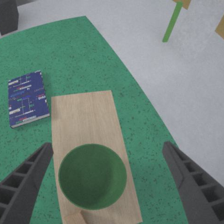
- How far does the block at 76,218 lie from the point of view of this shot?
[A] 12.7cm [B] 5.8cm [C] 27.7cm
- [C] 27.7cm
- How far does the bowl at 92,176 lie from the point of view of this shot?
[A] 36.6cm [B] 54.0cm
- [A] 36.6cm
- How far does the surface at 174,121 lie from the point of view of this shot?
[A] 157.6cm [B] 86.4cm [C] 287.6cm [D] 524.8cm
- [A] 157.6cm
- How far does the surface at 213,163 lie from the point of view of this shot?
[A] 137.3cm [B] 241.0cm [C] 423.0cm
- [A] 137.3cm
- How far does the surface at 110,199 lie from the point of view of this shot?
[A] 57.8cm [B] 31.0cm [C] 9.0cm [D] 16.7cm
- [B] 31.0cm
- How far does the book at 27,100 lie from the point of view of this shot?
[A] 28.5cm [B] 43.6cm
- [B] 43.6cm
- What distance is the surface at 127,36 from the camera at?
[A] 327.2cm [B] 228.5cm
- [B] 228.5cm
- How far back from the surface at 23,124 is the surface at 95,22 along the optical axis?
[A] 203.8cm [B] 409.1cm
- [A] 203.8cm
